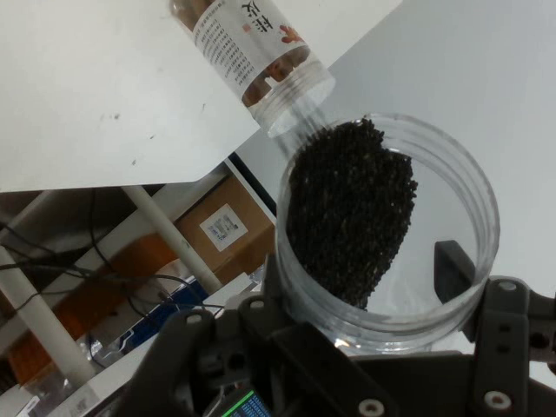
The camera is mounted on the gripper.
From the camera's point of view, is the spot at [136, 309] or the spice jar at pixel [251, 51] farther away?
[a] the spice jar at pixel [251, 51]
[b] the spot at [136, 309]
Answer: b
Tell me how far into the scene the spot at [304, 354] sits, measured from the camera.
[a] 12.7 in
[b] 7.4 in
[c] 4.3 in
Answer: c
Verify: the spot at [421, 53] has smaller depth from the camera than the spot at [448, 400].
[a] Yes
[b] No
Answer: b
For this image, determine the depth of the spot at [65, 184].
[a] 20.8 in
[b] 99.4 in
[c] 45.4 in
Answer: a
Estimate the distance from the camera to the spot at [59, 342].
[a] 30.9 in
[b] 47.8 in
Answer: a
How much distance separates the camera from the spot at [224, 270]?
[a] 19.9 in
[b] 56.8 in
[c] 33.6 in
[d] 11.7 in
Answer: b
